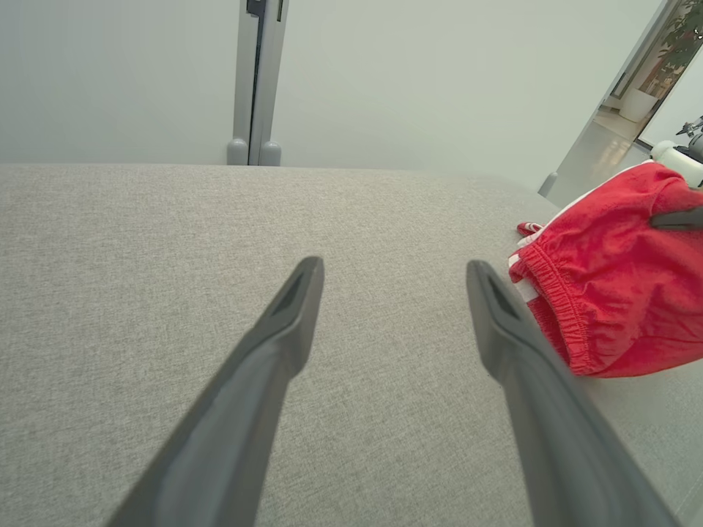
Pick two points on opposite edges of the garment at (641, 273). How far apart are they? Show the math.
Physical size ≈ 14.7 cm
Endpoints: (591, 191), (693, 359)
Size in the image = √((693 - 591)² + (359 - 191)²) = 197 px
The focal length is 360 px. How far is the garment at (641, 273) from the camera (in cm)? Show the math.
Depth = focal length · physical size / size in the image = 360 · 14.7 / 197 = 26.9 cm
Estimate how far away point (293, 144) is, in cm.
79.0
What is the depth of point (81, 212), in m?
0.277
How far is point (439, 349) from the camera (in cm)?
27.7
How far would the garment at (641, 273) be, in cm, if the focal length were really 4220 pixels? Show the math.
Depth = focal length · physical size / size in the image = 4220 · 14.7 / 197 = 314.9 cm
